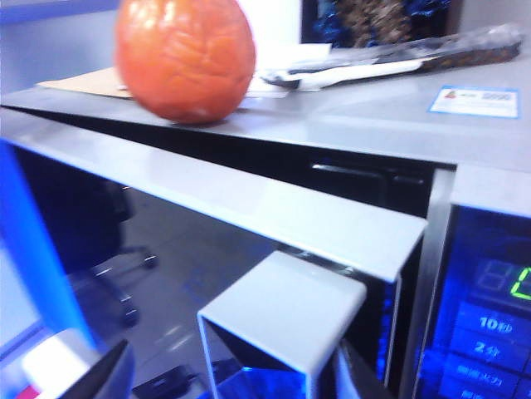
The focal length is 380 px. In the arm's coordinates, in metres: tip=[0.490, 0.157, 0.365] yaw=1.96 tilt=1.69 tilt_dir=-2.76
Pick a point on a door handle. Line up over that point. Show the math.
Door handle: pixel (278, 319)
Going straight down, the gripper lands at: (235, 345)
Offset right in the image ≈ 0.011 m
Offset up in the image ≈ 0.006 m
Image right, in the arm's axes = (cos(yaw), sin(yaw)) = (cos(1.96), sin(1.96)) = (-0.379, 0.925)
Image up, in the arm's axes = (-sin(yaw), cos(yaw)) = (-0.925, -0.379)
Move = offset right × image right + offset up × image up = 0.011 × (-0.379, 0.925) + 0.006 × (-0.925, -0.379) = (-0.010, 0.008) m
Target = tip + move = (0.490, 0.157) + (-0.010, 0.008) = (0.480, 0.165) m
Length of the move = √((-0.010)² + 0.008²) = 0.013 m
Lined up to begin with (within 0.02 m)? 0.013 < 0.02, so yes
